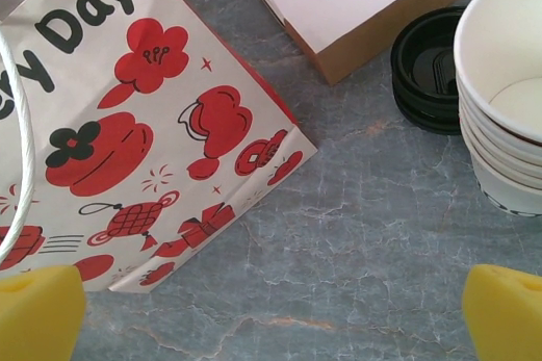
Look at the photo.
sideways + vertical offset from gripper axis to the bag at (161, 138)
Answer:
0.066 m left, 0.039 m down
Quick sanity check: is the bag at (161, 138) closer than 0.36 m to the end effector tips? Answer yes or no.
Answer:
yes
